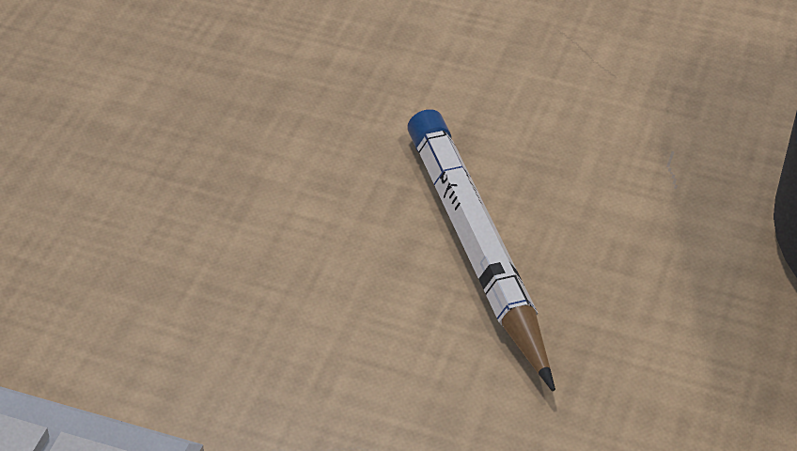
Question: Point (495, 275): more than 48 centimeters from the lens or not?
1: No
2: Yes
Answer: 1: No

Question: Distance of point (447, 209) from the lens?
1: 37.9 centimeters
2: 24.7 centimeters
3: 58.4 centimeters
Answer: 1: 37.9 centimeters

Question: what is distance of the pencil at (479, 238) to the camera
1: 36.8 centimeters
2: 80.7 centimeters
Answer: 1: 36.8 centimeters

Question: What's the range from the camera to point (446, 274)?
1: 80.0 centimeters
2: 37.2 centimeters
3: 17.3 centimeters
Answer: 2: 37.2 centimeters

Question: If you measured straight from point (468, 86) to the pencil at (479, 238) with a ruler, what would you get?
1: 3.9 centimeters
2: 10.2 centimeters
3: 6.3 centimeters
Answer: 3: 6.3 centimeters

